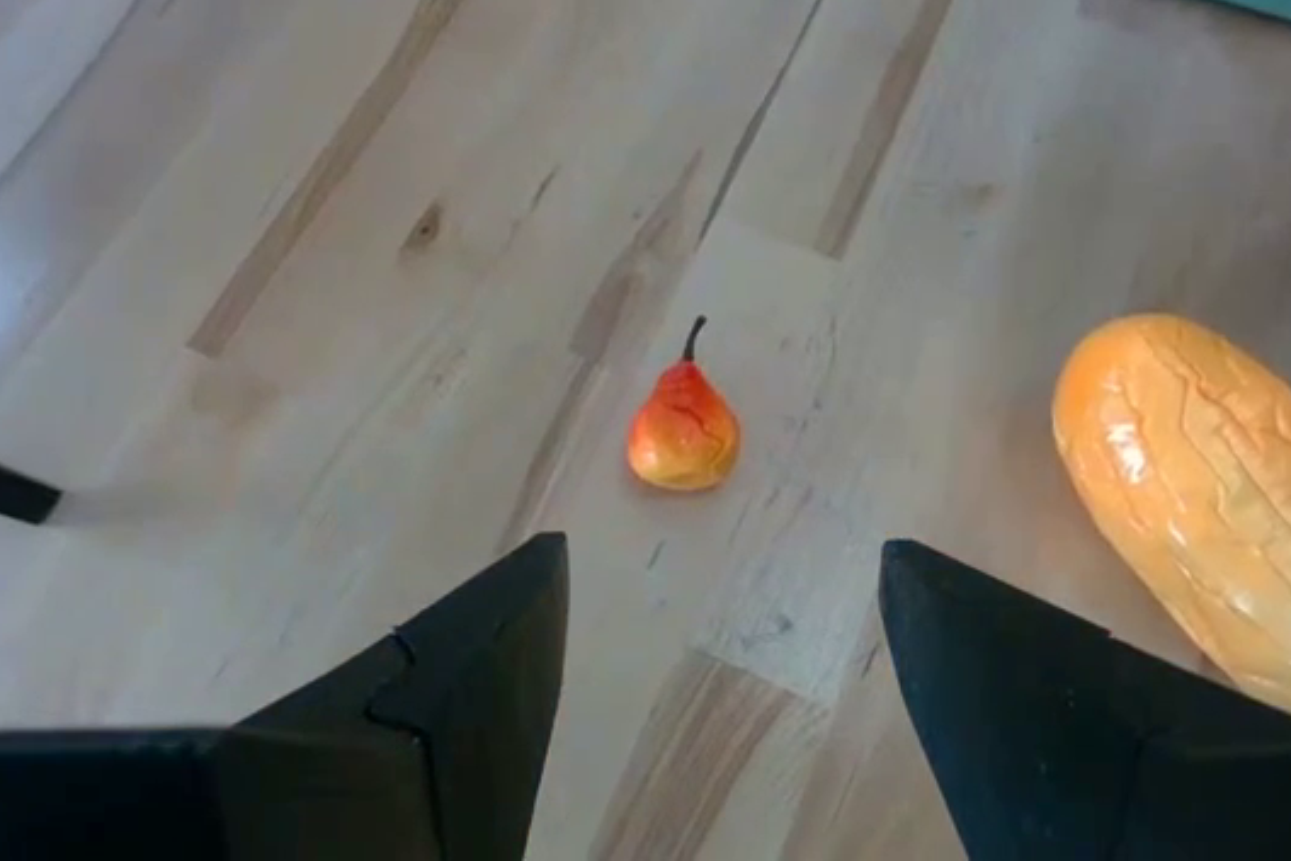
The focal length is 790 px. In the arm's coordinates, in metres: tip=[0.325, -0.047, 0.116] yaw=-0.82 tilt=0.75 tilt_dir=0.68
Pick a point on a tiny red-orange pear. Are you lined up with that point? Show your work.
Tiny red-orange pear: at (683, 437)
Going straight down, the gripper lands at: (667, 662)
Error right in the picture: about 0.002 m
Error up in the picture: about 0.054 m
Picture right, in the arm's axes = (cos(yaw), sin(yaw)) = (cos(-0.82), sin(-0.82)) = (0.682, -0.731)
Picture up, in the arm's axes = (-sin(yaw), cos(yaw)) = (0.731, 0.682)
Move = error right * picture right + error up * picture up = 0.002 * (0.682, -0.731) + 0.054 * (0.731, 0.682) = (0.041, 0.035) m
Target = tip + move = (0.325, -0.047) + (0.041, 0.035) = (0.366, -0.012) m
Distance to move = sqrt(0.041^2 + 0.035^2) = 0.054 m
Lined up (within 0.02 m)? 0.054 >= 0.02, so no
